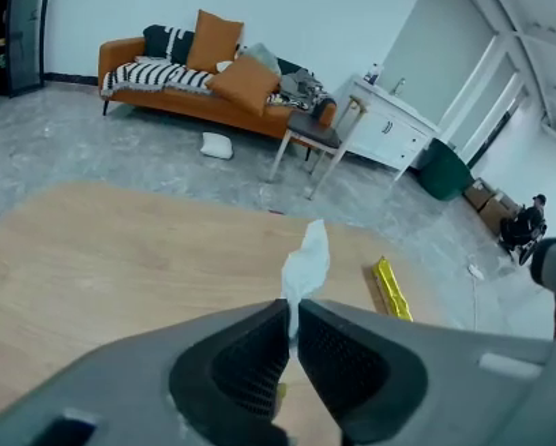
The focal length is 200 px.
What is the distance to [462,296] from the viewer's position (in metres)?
1.229

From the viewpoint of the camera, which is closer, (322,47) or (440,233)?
(322,47)

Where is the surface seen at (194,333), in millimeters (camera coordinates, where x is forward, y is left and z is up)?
(78, 34, -46)

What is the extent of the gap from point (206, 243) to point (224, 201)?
2.468ft

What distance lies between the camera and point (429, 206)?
7.018 ft

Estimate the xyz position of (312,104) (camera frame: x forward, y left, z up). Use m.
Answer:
(1.465, -0.274, 0.948)

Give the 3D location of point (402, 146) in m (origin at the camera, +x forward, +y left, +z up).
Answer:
(1.882, -1.338, 0.796)

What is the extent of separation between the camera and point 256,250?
40.4 centimetres

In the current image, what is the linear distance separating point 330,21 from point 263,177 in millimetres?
1570

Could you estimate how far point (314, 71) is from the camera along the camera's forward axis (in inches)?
64.42

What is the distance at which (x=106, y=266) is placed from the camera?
0.904 ft

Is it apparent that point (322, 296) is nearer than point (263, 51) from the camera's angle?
Yes

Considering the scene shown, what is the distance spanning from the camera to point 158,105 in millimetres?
1151

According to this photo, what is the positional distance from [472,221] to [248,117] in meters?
3.626

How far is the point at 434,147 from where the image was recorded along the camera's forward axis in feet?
7.260

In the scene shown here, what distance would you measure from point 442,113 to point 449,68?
0.684 metres

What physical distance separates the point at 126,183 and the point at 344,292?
1.102m

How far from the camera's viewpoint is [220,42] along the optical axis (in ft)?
4.035

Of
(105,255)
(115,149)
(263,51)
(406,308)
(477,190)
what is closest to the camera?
(105,255)

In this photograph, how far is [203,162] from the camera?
123.6 cm

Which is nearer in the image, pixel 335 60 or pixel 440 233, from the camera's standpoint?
pixel 335 60

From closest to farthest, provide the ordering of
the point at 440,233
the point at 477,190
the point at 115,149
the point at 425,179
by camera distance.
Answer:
1. the point at 115,149
2. the point at 440,233
3. the point at 425,179
4. the point at 477,190

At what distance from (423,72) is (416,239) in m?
2.011
